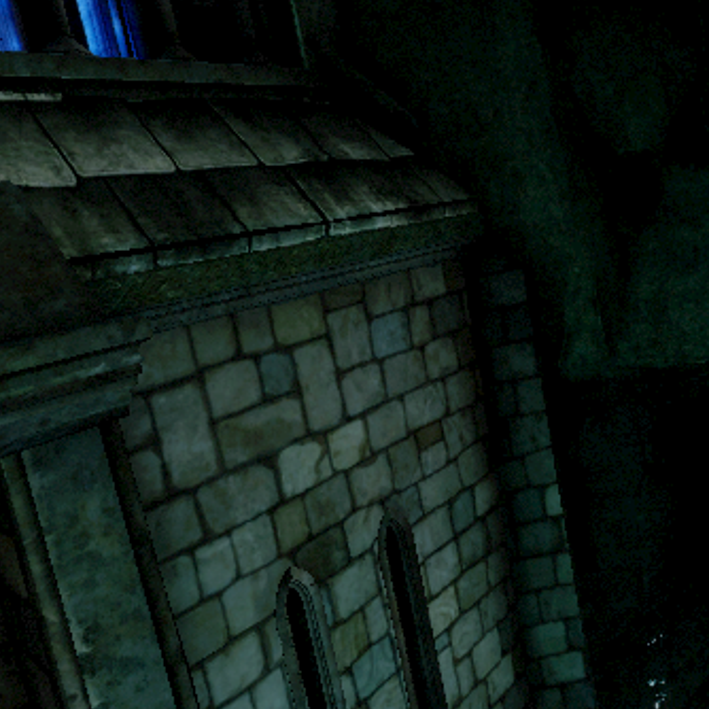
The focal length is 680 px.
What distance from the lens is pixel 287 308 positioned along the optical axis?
4.58 meters

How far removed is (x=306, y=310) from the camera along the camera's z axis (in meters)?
4.69

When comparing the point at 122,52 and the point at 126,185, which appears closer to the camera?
the point at 126,185

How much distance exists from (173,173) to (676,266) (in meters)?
4.06

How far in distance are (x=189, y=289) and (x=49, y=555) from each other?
1.54 m

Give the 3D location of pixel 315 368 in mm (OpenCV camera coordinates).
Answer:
(-259, 86, 4728)

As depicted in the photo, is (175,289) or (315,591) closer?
(175,289)

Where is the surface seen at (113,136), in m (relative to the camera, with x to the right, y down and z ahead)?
(-1.44, -1.32, 4.18)

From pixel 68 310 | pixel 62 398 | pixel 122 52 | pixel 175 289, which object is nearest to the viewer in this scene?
pixel 62 398

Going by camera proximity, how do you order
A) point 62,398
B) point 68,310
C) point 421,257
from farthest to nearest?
point 421,257 > point 68,310 > point 62,398

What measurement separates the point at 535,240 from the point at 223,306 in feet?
9.06

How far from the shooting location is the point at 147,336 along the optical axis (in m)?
2.96

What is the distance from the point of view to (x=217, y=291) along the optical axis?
3.99m

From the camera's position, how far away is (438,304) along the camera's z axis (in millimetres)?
5623

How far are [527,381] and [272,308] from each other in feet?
8.56

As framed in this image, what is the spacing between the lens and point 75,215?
363 cm

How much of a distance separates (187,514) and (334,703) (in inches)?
73.4

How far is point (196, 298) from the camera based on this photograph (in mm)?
3924

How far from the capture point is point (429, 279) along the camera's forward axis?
5562mm

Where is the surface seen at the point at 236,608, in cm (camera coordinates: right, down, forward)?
(-71, 156, 427)

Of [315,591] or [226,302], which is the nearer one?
[226,302]

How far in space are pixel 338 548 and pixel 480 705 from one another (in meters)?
2.33

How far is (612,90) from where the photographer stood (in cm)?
513
